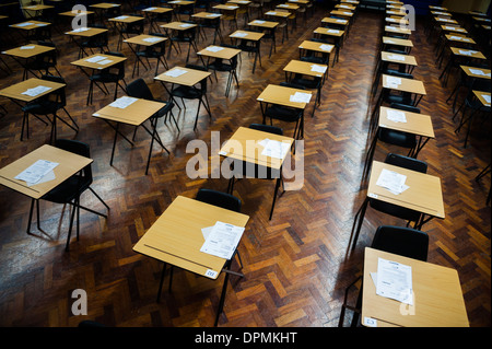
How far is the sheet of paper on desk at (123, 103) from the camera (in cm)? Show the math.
Endpoints: (108, 105), (138, 98)
Real size ≈ 41.0 cm
Size in the image = √((138 − 108)² + (105 − 98)²) = 31 px
Focal length ≈ 290 px
Depth = focal length × real size ÷ size in the image = 290 × 41.0 ÷ 31 = 383.5 cm
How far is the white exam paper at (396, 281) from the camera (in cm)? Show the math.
Endpoints: (379, 257), (412, 305)
Real size ≈ 40.0 cm
Size in the image = √((412 − 379)² + (305 − 257)²) = 58 px
Depth = focal length × real size ÷ size in the image = 290 × 40.0 ÷ 58 = 200.0 cm
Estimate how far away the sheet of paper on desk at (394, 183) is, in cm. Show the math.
Endpoints: (379, 174), (408, 188)
Real size ≈ 31.7 cm
Size in the image = √((408 − 379)² + (188 − 174)²) = 32 px
Depth = focal length × real size ÷ size in the image = 290 × 31.7 ÷ 32 = 287.3 cm
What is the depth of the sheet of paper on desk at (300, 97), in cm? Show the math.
Endpoints: (289, 96), (310, 98)
Real size ≈ 29.9 cm
Size in the image = √((310 − 289)² + (98 − 96)²) = 21 px
Depth = focal length × real size ÷ size in the image = 290 × 29.9 ÷ 21 = 412.9 cm
